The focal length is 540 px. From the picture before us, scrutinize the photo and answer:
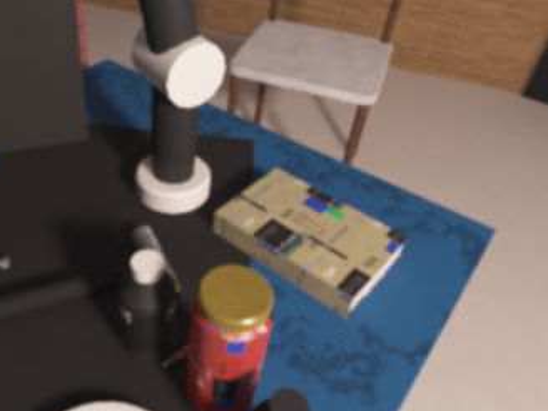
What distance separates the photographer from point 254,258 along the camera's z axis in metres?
0.676

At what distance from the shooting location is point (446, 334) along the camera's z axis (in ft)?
5.100

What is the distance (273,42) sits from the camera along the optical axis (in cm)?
174.2

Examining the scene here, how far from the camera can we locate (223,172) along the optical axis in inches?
31.38

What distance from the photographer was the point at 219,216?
0.678m
